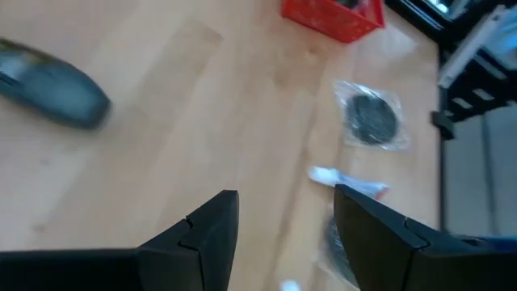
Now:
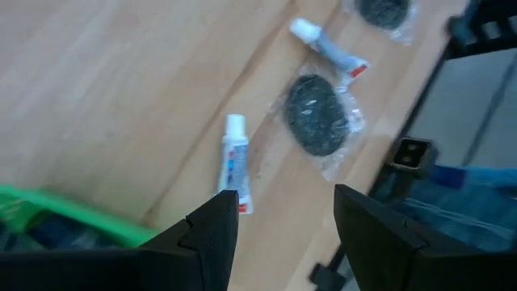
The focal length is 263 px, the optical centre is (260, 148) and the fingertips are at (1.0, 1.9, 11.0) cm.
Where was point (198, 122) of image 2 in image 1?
out of view
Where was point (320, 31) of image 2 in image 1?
[336, 172]
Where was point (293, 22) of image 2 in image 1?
[310, 171]
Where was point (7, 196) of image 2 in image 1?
out of view
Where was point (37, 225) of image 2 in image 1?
out of view
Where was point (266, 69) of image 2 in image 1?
[301, 222]
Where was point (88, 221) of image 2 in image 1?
out of view
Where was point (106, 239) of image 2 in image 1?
out of view
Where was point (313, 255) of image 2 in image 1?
out of view
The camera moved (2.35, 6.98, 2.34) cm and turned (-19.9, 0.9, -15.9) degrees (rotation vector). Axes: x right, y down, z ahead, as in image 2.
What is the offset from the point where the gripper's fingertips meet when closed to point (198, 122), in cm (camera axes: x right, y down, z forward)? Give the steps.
In image 1: out of view, so can't triangulate
Depth by eye ≈ 24.9 cm
Right of the camera = (x − centre x) × depth / focal length = (198 − 260) × 24.9 / 263 = -5.9 cm
Down from the camera = (y − centre y) × depth / focal length = (122 − 148) × 24.9 / 263 = -2.5 cm
From the fingertips = (right, down, depth) − fingertips = (-5.9, -2.5, 24.9) − (1.0, 1.9, 11.0) = (-6.9, -4.4, 13.9) cm
Would the fingertips close on that exact spot? no
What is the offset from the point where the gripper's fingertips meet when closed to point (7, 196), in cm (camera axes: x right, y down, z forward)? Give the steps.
In image 1: out of view, so can't triangulate
Depth by eye ≈ 15.3 cm
Right of the camera ≈ -14.9 cm
Down from the camera ≈ 2.8 cm
From the fingertips = (right, down, depth) − fingertips = (-14.9, 2.8, 15.3) − (1.0, 1.9, 11.0) = (-15.9, 0.9, 4.3) cm
Would the fingertips close on that exact spot? no
